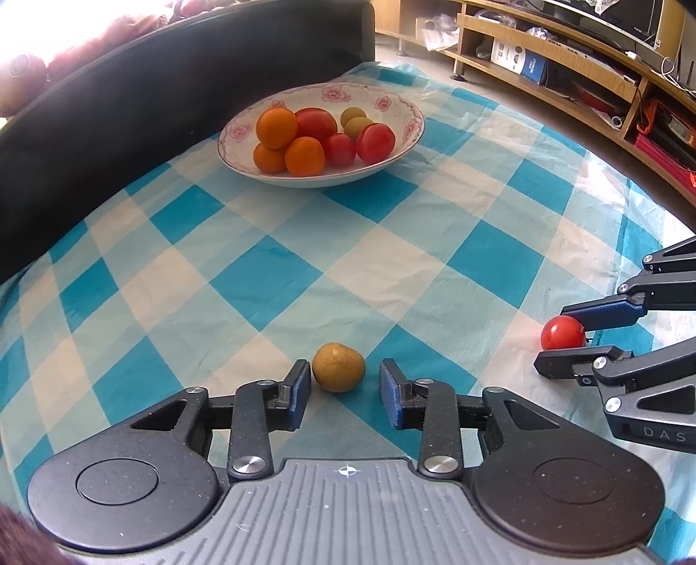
Between the small brownish-yellow fruit near [338, 367] and the dark headboard-like panel near [131, 109], the one that comes first in depth is the small brownish-yellow fruit.
The flowered bowl near [405, 131] lies at roughly 25 centimetres from the camera.
Pixel [448, 34] has a depth from the camera of 94 centimetres.
The estimated depth of the blue-and-white checked tablecloth near [261, 270] from the camera is 20 centimetres.
Seen from the camera, pixel [104, 377] lies at a depth of 16 centimetres.
Measured from the camera, pixel [209, 526] is 4 centimetres away.
Of pixel [577, 475] and pixel [294, 357], the camera is farther from pixel [294, 357].
The depth of pixel [314, 364] is 15 centimetres.
